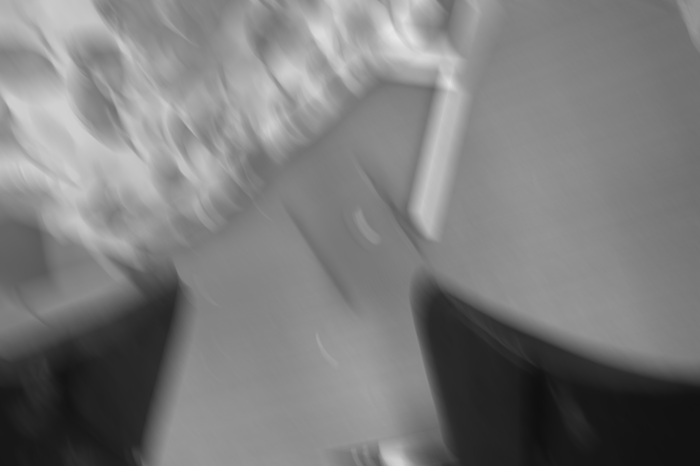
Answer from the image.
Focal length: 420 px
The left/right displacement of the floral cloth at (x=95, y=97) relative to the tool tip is 9.2 cm left.
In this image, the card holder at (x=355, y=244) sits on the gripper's right.
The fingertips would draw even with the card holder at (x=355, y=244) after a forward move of 13.4 cm.
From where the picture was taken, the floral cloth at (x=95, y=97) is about 18.7 cm away.
